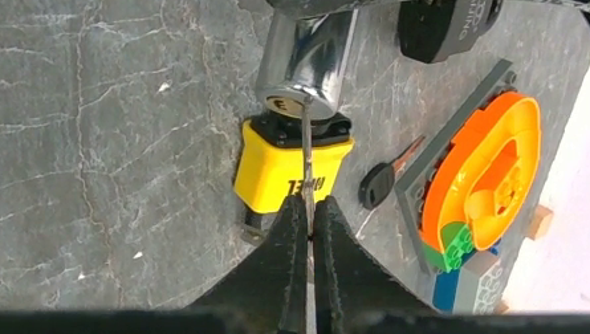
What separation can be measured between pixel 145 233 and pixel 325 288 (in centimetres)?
16.2

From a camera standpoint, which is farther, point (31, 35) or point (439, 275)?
point (439, 275)

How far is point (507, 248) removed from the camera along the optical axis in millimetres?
603

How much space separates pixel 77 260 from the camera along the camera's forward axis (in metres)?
0.219

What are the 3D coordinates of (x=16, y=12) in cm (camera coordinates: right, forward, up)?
(-7.9, 16.4, 4.4)

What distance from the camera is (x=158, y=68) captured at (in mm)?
206

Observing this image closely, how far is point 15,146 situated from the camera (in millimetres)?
182

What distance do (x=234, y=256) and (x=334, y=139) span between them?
79 mm

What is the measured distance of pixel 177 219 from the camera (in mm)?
245

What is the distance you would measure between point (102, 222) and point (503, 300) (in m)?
0.600

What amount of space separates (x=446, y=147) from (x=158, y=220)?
0.208m

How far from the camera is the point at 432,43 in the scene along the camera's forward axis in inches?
11.06

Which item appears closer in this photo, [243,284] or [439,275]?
[243,284]

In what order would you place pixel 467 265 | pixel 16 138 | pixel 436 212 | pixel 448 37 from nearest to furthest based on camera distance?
pixel 16 138 → pixel 448 37 → pixel 436 212 → pixel 467 265

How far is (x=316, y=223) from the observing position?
12.3cm

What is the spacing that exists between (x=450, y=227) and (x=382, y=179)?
0.094 m

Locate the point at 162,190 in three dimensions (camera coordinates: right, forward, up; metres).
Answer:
(-0.053, 0.232, -0.009)

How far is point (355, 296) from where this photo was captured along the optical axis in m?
0.084

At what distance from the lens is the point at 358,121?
12.08 inches

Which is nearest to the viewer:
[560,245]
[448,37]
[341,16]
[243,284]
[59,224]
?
[243,284]

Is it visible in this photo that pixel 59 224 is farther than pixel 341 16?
Yes

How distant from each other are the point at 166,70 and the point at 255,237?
0.335 feet

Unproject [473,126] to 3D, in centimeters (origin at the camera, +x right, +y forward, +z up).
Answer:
(11.9, 37.4, 2.7)
